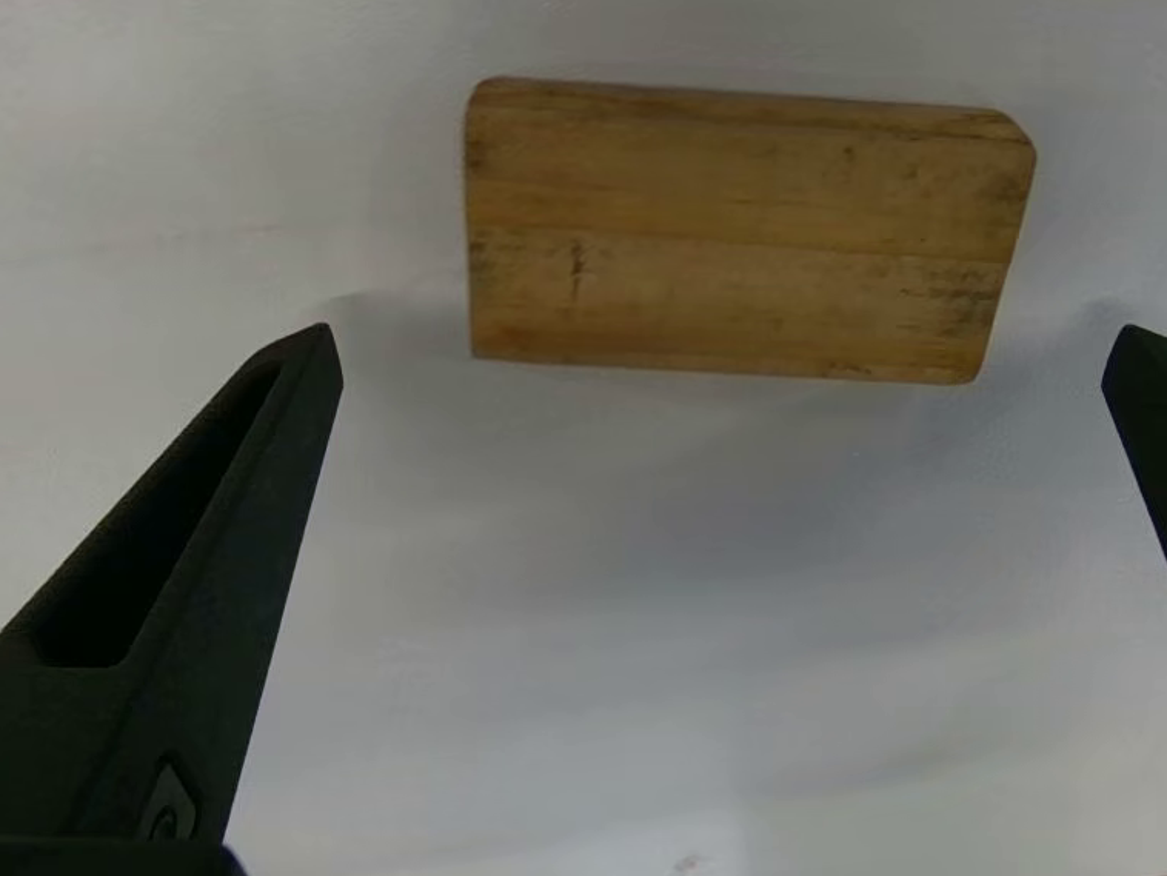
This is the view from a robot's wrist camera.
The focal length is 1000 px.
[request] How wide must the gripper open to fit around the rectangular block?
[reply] roughly 1.3 inches
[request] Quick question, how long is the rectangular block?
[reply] About 2.5 inches.
